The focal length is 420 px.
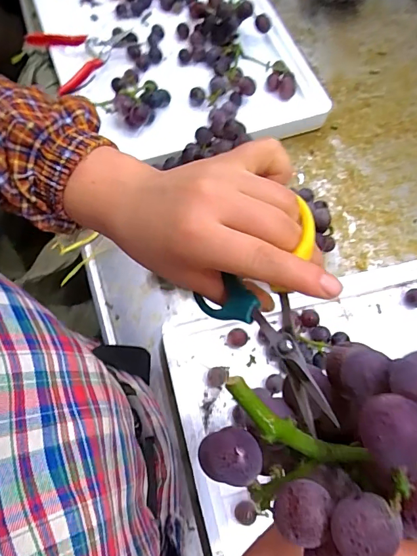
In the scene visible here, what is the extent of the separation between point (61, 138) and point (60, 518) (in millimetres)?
225

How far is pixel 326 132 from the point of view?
689 millimetres

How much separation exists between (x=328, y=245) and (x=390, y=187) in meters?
0.172

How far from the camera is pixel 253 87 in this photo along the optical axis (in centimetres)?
65.5

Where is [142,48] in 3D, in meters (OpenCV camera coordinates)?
(-0.113, -0.388, 0.711)

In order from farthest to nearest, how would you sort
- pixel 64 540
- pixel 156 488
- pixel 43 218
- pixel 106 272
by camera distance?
pixel 106 272 → pixel 156 488 → pixel 43 218 → pixel 64 540

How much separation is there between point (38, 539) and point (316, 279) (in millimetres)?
177

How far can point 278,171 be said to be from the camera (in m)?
0.250

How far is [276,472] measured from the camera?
19.4 cm

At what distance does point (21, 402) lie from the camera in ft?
0.680

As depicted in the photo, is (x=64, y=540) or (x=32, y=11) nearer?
(x=64, y=540)

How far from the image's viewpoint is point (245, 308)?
0.233m

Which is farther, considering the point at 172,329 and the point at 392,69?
the point at 392,69

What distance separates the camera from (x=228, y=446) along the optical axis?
0.612 feet

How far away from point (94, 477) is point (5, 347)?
0.085 meters

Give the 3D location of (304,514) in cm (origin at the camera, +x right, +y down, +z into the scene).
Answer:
(3.7, 9.3, 16.0)

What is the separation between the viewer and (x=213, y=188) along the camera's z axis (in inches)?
9.02

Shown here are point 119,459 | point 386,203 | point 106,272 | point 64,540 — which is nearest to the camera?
point 64,540

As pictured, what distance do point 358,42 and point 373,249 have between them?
16.04 inches

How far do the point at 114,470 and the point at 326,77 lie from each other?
720 millimetres

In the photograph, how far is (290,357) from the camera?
0.653 feet

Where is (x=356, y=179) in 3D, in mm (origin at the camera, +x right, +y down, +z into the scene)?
(228, -151, 650)
